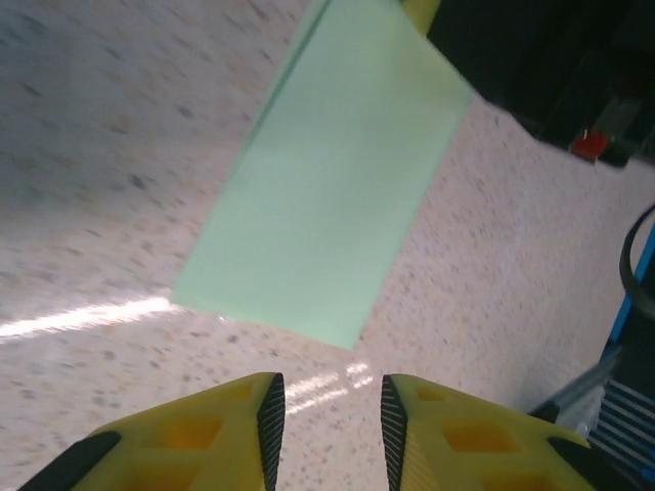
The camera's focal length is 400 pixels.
Compute the depth of the green paper at (308,224) in camera coordinates. -> Depth: 16.9 cm.
How much left-right adjustment before the fingers are lined up with the green paper at (308,224)? -> 1.1 cm to the left, roughly.
In the gripper frame, where vertically is the green paper at (308,224) compared with the gripper's line of pointing? -> Go 0.4 cm up.
